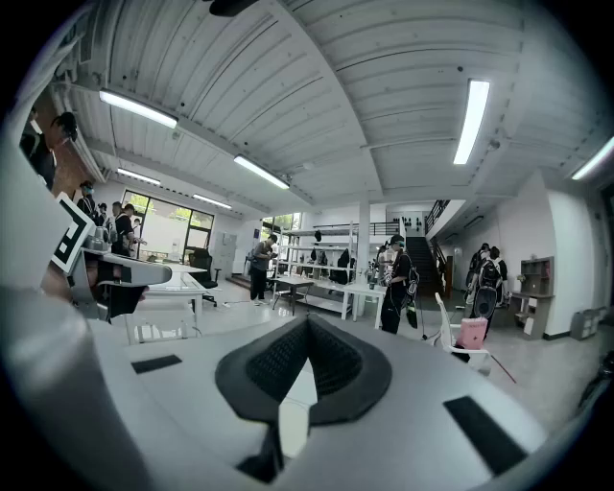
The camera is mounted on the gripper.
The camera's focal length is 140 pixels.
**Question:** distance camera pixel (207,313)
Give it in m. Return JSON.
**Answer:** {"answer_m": 2.11}

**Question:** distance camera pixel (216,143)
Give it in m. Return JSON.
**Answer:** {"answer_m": 1.83}

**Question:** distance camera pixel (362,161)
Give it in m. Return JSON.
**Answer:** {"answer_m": 2.30}

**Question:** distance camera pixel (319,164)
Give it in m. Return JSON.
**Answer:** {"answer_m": 2.53}

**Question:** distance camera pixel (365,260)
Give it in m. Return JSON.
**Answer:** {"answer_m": 3.06}

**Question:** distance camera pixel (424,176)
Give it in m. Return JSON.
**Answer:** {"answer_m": 2.31}

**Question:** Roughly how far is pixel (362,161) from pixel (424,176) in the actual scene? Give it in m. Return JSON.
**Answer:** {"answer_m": 1.37}

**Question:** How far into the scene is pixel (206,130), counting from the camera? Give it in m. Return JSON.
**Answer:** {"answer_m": 1.66}

